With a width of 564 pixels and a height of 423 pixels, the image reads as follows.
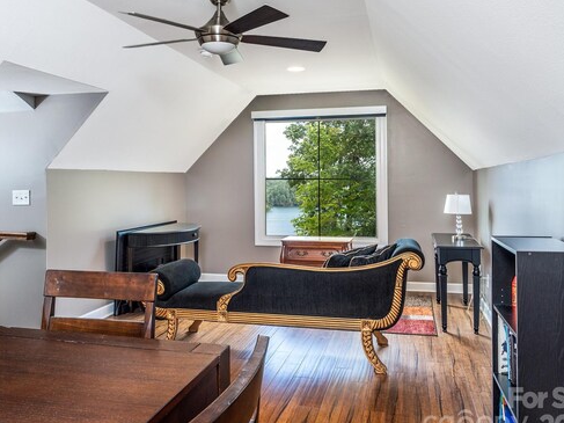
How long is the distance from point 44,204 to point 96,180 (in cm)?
67

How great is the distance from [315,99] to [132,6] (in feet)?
11.3

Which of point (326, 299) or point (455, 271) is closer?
point (326, 299)

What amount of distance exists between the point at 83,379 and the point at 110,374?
0.21 feet

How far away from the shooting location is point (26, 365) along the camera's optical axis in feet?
4.31

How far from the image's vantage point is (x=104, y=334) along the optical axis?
1818 mm

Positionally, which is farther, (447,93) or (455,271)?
(455,271)

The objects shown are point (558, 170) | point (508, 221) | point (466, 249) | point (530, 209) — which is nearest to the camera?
point (558, 170)

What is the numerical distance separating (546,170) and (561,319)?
3.30 ft

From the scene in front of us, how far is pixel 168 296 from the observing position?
3.81 m

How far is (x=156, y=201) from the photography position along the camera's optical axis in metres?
5.82

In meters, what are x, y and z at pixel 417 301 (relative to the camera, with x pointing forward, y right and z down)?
(5.53, 1.44, 0.96)

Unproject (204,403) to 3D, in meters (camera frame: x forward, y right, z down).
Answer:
(1.32, -0.20, 0.50)

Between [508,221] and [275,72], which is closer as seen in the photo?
[508,221]

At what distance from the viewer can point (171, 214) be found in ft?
20.4

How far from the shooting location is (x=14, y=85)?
381 cm

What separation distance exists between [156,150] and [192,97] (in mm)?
752

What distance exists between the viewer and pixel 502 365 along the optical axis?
2.54 meters

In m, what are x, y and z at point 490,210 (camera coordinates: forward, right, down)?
(4.60, 1.83, -0.01)

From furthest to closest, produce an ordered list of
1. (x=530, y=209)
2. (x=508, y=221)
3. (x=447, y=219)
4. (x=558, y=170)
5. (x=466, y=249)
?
(x=447, y=219) > (x=466, y=249) > (x=508, y=221) > (x=530, y=209) > (x=558, y=170)

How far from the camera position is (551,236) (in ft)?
8.47

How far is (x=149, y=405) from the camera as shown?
1101 millimetres

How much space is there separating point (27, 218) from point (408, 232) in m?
4.07
